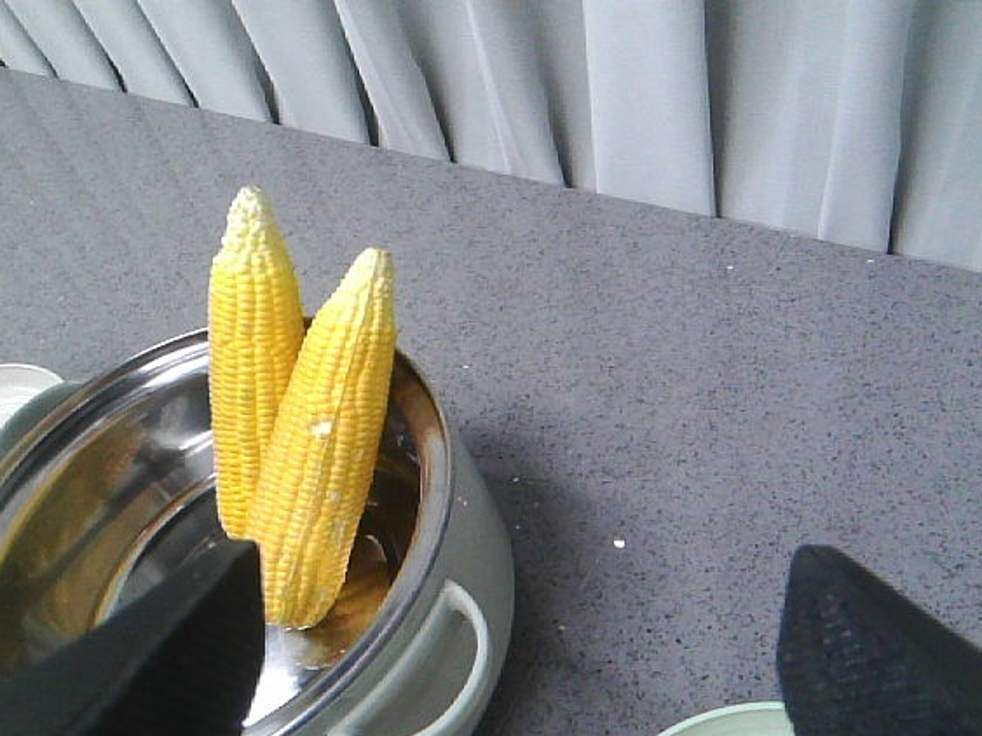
Measured along the approach axis, the fingertips are short of the corn cob seen at column 318, row 466 by 9.5 in.
The along-axis distance from the fingertips to the pot works out to 11.6 in.
The TCP must translate sideways to align with the pot, by 8.6 in left.
To grasp the corn cob seen at column 318, row 466, the jaws have to slide left.
